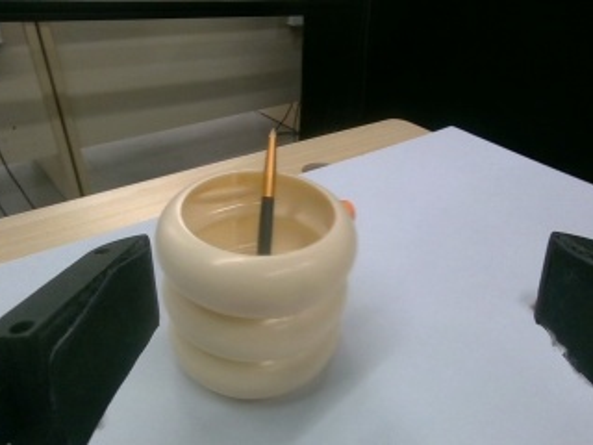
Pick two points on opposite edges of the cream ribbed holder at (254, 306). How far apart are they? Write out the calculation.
True size: about 12.4 cm
Edge pixels: (255, 173), (255, 397)
Apparent size = 397 - 173 = 224 px
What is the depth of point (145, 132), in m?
1.478
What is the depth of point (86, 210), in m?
0.383
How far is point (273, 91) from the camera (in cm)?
181.5
